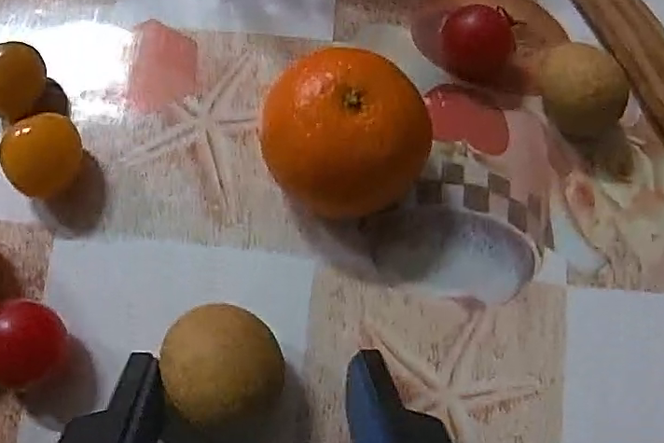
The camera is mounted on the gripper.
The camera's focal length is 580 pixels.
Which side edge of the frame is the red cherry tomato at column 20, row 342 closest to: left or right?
left

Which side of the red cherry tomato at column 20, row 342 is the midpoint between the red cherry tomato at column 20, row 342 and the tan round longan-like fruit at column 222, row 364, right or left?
right

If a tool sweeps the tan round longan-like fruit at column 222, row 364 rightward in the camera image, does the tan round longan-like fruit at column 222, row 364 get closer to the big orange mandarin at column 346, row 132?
yes

